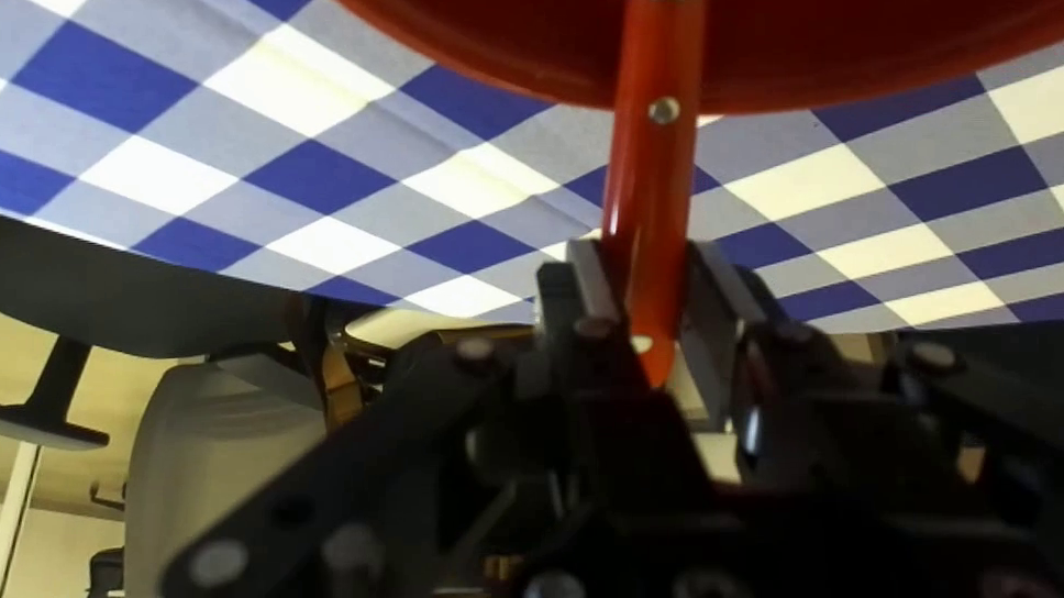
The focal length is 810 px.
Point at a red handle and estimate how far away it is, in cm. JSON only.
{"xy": [656, 147], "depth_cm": 14.9}
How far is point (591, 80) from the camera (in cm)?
15.4
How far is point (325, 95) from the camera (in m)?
0.254
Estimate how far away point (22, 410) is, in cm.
134.0
